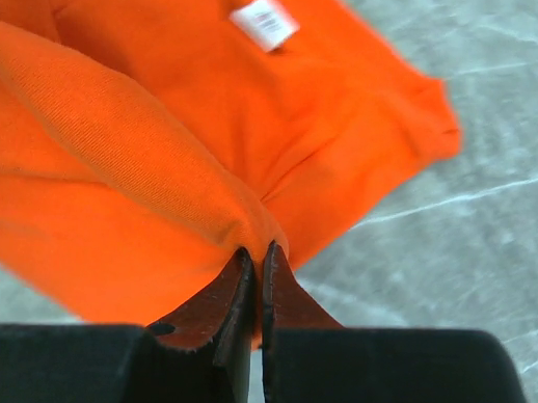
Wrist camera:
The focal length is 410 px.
Question: Direction in the image for moving the label to the cloth at (112, 163)? Answer up or down.
Answer: down

Question: If someone dragged the cloth at (112, 163) to the label, would that drag bring the object closer to the camera or farther from it?
Answer: farther

Question: Pretend the robot grabs the cloth at (112, 163) and brings it to the label. Does the gripper carry it left or right in the frame?
Answer: right

Question: For grasp planning: is the width of the label more than 1 cm?
Answer: yes

